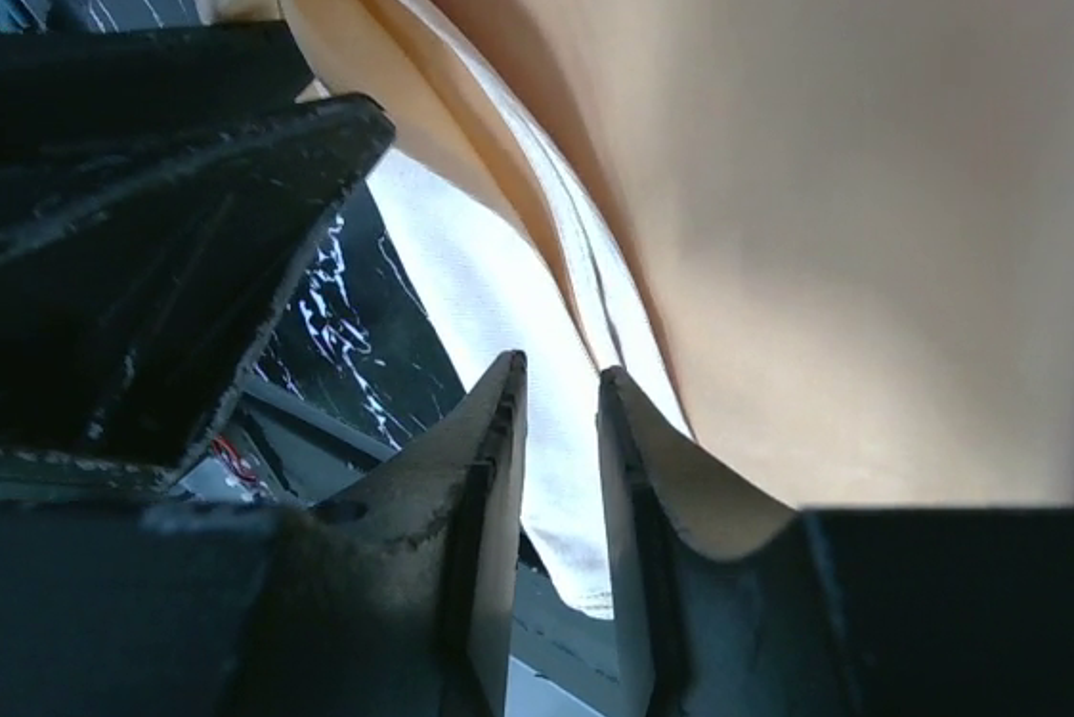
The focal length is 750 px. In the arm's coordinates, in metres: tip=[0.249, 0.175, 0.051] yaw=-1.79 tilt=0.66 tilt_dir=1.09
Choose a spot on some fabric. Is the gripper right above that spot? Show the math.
Fabric: pixel (769, 100)
Spot straight below the gripper: (665, 267)
Gap right in the image ≈ 0.018 m
Gap up in the image ≈ 0.049 m
Image right, in the arm's axes = (cos(yaw), sin(yaw)) = (cos(-1.79), sin(-1.79)) = (-0.217, -0.976)
Image up, in the arm's axes = (-sin(yaw), cos(yaw)) = (0.976, -0.217)
Move = gap right * image right + gap up * image up = 0.018 * (-0.217, -0.976) + 0.049 * (0.976, -0.217) = (0.044, -0.028) m
New position = tip + move = (0.249, 0.175) + (0.044, -0.028) = (0.293, 0.147) m
Length of the move = sqrt(0.044^2 + (-0.028)^2) = 0.052 m
Lined up (within 0.02 m)? 0.052 >= 0.02, so no
